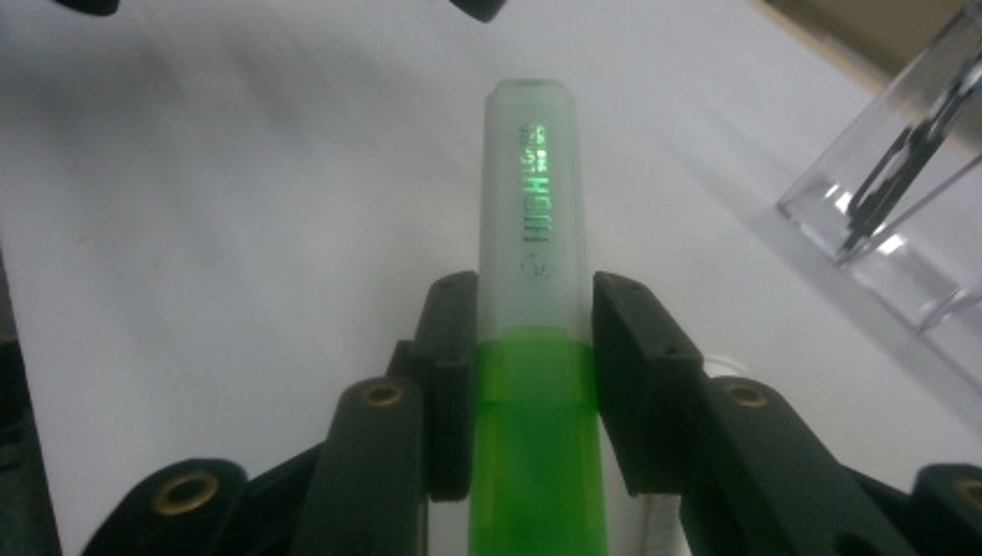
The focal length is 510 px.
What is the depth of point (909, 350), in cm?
21.5
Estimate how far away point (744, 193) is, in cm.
25.5
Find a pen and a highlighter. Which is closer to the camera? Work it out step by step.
Pen: at (899, 167), depth ~ 20.5 cm
Highlighter: at (533, 383), depth ~ 7.8 cm
Depths: 7.8 < 20.5
Closer to the camera: highlighter
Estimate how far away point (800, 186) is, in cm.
24.2
